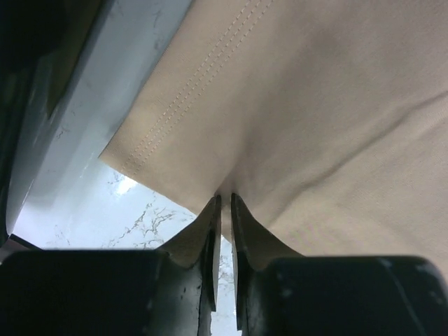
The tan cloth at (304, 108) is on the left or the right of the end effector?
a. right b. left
a
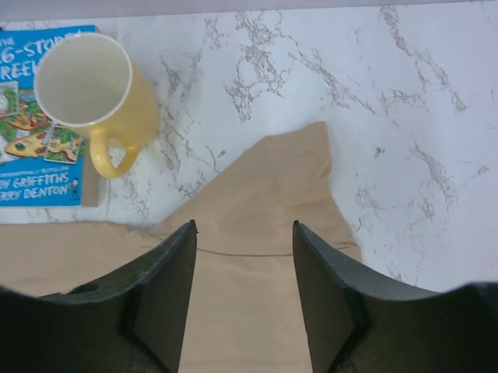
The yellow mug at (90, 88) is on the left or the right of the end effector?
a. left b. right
a
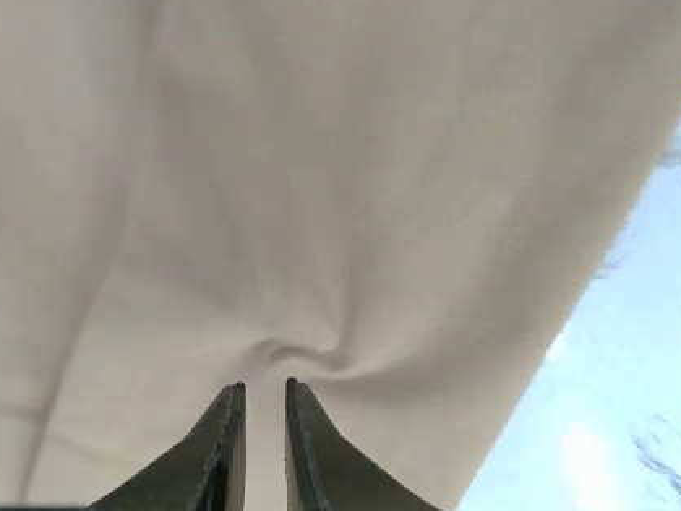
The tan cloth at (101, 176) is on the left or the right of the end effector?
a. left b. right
a
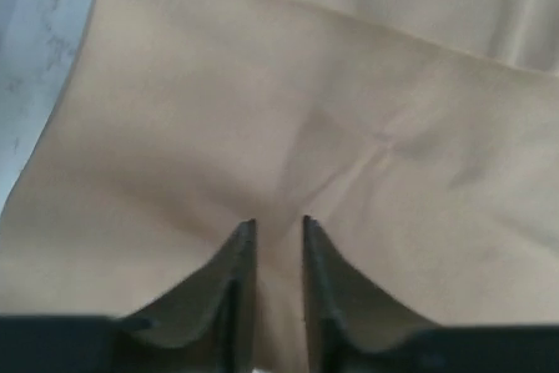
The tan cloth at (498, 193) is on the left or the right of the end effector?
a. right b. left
a
